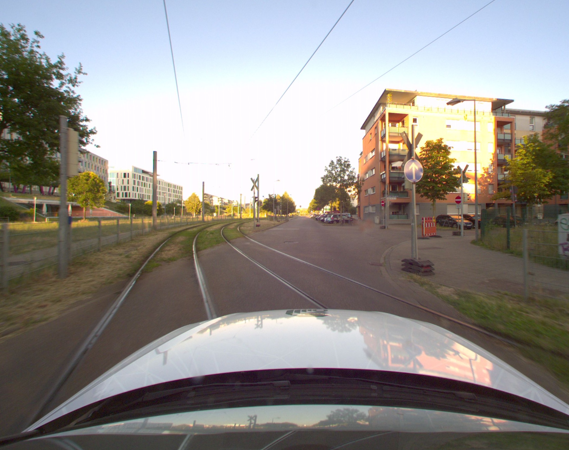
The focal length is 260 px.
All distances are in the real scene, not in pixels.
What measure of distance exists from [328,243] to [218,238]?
5.78m

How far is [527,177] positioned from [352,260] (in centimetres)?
3433

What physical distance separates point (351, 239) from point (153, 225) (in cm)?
1489

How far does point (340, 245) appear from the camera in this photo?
39.6 feet

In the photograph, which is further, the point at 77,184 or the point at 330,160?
the point at 77,184

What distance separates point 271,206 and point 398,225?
25335 millimetres

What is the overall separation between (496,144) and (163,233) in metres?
41.4

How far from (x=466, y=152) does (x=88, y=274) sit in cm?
4007

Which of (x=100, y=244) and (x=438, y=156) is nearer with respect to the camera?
(x=100, y=244)

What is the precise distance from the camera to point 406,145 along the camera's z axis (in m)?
8.16

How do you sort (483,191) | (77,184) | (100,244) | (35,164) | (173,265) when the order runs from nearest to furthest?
(173,265), (100,244), (35,164), (483,191), (77,184)

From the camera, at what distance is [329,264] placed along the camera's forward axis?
7.73 m

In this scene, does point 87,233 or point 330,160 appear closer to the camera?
point 87,233

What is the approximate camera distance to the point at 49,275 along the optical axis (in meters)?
6.35

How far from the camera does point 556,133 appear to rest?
8557 mm

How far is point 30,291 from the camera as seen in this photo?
537 centimetres

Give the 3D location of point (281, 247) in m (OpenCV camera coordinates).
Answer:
(-0.07, 0.97, 11.81)

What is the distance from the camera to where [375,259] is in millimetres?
8685

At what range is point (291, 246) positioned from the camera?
1221cm

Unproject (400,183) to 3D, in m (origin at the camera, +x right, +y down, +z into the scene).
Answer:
(15.95, -5.56, 33.81)

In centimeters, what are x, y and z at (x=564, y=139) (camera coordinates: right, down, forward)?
(999, -299, 829)

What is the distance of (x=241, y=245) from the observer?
12.5 m

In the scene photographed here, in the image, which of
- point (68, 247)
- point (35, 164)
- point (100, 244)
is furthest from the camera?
point (35, 164)
